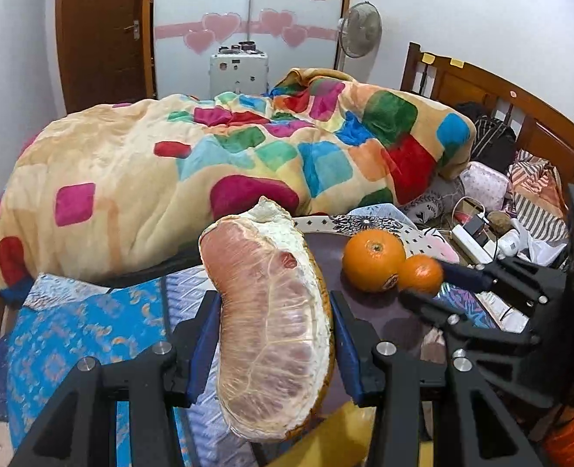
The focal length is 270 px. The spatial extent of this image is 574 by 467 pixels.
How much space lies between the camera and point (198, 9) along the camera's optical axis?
1260 mm

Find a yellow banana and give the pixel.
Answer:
(314,462)

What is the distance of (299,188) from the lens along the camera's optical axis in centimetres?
48.4

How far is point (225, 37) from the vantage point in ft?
4.840

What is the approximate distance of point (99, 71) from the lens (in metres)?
1.604

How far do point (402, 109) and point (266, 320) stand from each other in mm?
676

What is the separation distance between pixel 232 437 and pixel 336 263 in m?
0.195

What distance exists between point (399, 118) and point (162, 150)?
0.572 m

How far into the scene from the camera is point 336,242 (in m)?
0.288

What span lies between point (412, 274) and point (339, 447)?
0.412 ft

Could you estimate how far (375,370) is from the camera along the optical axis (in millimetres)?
70

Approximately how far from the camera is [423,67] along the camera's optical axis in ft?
3.990

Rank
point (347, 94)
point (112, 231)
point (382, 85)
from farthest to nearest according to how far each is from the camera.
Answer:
point (382, 85) → point (347, 94) → point (112, 231)

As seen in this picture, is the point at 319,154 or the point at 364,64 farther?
the point at 364,64

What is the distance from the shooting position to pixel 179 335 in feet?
0.272

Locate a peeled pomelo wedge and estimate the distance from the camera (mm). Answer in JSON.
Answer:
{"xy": [270, 323], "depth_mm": 97}

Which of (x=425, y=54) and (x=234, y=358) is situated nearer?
(x=234, y=358)

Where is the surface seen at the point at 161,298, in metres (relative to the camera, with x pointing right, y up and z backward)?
(-0.123, -0.065, -0.235)

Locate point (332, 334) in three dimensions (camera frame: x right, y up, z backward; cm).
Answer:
(1.8, -3.9, -9.7)
